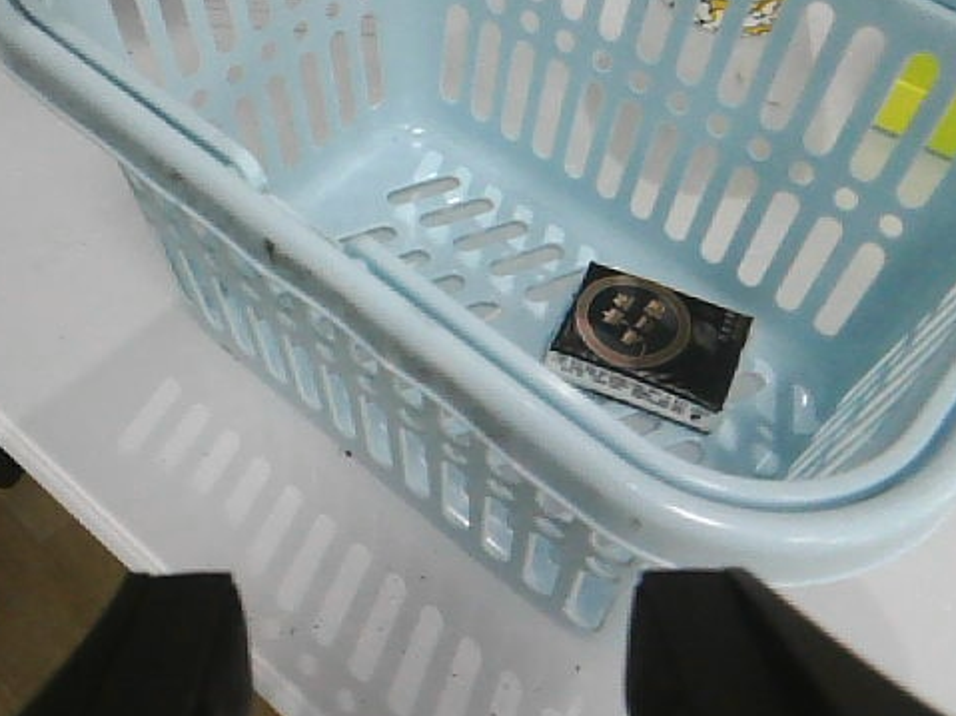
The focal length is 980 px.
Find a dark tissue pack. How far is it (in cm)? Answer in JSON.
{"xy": [645, 344], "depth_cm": 40.6}
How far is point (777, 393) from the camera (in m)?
0.427
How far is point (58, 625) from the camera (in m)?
1.123
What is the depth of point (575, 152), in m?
0.456
